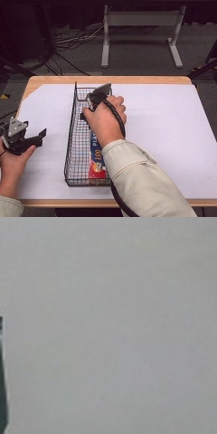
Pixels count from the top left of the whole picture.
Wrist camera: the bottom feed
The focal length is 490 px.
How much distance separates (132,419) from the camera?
0.185m

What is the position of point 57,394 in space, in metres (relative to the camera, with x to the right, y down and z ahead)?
(-0.020, 0.028, 0.198)

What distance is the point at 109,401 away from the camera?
19.2cm

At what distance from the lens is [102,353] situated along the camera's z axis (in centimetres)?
21.0

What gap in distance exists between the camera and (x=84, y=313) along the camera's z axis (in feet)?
0.752

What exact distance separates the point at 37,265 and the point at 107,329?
6.1 cm

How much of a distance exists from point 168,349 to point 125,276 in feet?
0.173

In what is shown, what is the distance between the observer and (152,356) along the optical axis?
0.206 meters

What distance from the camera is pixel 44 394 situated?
199 millimetres

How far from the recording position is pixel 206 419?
0.181m

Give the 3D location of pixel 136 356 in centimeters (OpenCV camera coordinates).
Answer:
(1.2, 1.3, 20.7)

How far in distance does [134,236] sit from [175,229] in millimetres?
22

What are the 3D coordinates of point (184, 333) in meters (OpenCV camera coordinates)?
(0.034, 0.004, 0.213)

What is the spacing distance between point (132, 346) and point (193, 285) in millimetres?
47

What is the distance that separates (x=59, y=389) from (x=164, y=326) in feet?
0.179

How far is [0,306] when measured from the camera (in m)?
0.239

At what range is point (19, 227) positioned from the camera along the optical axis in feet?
0.934
